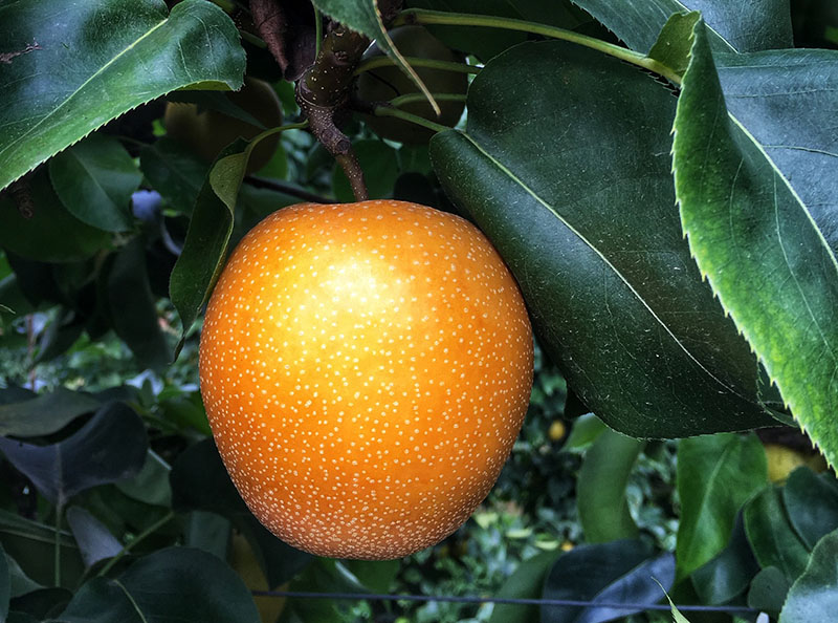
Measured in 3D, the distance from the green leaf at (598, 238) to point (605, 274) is 0.3 in.
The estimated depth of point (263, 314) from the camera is 12.3 in.
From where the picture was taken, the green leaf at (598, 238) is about 12.5 in away.
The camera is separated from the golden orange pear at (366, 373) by 12.0 in.
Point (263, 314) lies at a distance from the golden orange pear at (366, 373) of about 1.1 in.
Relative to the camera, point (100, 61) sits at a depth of 12.2 in.
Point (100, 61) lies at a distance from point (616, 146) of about 4.7 in.
